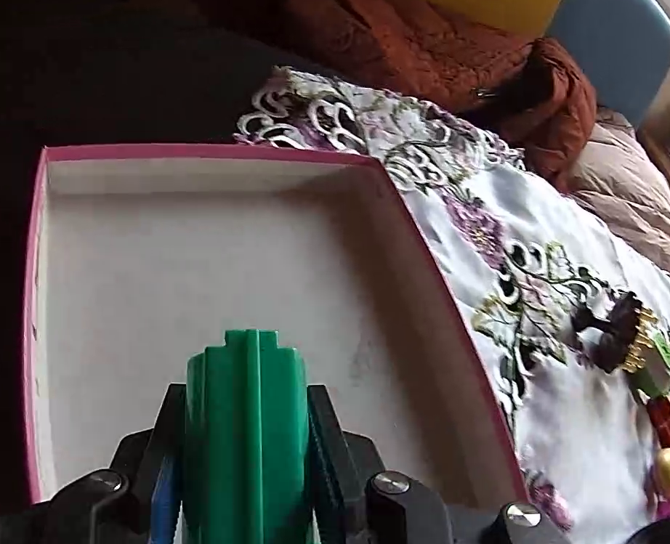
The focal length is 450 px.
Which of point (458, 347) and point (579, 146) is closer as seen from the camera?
point (458, 347)

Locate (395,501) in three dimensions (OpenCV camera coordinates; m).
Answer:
(0.013, 0.041, 0.074)

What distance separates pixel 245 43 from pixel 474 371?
1.058 ft

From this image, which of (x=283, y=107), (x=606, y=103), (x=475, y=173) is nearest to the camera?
(x=283, y=107)

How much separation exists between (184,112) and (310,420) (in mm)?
236

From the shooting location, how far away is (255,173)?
23.0 centimetres

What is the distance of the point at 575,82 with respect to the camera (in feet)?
2.076

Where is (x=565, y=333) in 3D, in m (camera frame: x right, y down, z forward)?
(0.175, 0.043, 0.301)

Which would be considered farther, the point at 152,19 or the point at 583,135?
the point at 583,135

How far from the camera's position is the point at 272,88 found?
305mm

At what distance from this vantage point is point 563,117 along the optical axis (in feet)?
2.029

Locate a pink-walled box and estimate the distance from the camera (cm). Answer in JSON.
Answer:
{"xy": [182, 149], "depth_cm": 20.6}

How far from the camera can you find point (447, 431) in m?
0.206

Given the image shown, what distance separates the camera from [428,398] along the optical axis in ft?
0.698

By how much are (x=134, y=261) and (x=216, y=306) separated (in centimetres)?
4.3

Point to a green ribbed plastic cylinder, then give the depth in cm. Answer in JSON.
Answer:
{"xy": [242, 468], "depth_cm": 8.2}

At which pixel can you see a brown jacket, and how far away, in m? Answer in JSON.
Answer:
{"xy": [401, 25], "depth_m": 0.618}

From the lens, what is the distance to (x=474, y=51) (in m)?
0.630

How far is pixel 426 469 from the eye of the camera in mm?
192

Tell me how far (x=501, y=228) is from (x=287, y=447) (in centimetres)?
29.9
